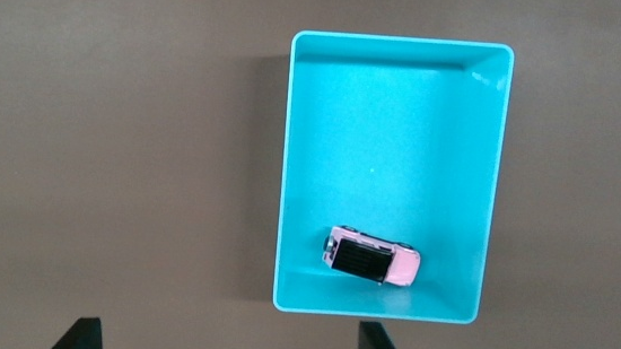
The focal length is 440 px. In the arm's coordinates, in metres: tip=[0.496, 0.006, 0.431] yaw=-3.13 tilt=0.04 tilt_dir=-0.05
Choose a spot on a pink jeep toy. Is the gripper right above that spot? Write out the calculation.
Pink jeep toy: pixel (356, 253)
Spot straight below the gripper: (265, 180)
Offset right in the picture ≈ 0.114 m
Offset up in the picture ≈ -0.087 m
Picture right, in the arm's axes = (cos(yaw), sin(yaw)) = (cos(-3.13), sin(-3.13)) = (-1.000, -0.012)
Picture up, in the arm's axes = (-sin(yaw), cos(yaw)) = (0.012, -1.000)
Move = offset right * picture right + offset up * picture up = 0.114 * (-1.000, -0.012) + (-0.087) * (0.012, -1.000) = (-0.115, 0.086) m
Goal = tip + move = (0.496, 0.006) + (-0.115, 0.086) = (0.381, 0.092) m
Distance to move = sqrt((-0.115)^2 + 0.086^2) = 0.144 m
Lined up (within 0.02 m)? 0.144 >= 0.02, so no
